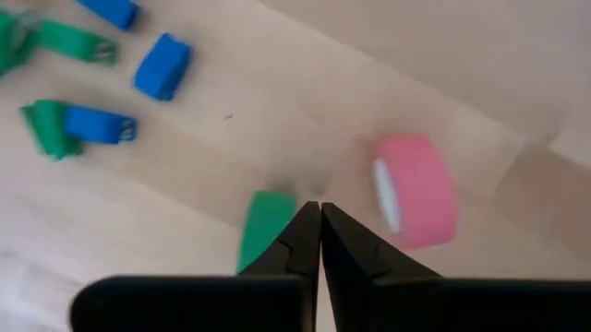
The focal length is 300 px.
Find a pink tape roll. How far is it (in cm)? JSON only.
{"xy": [413, 179], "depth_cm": 13.7}
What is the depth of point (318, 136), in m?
0.20
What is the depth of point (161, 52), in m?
0.17
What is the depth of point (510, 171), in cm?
19.5
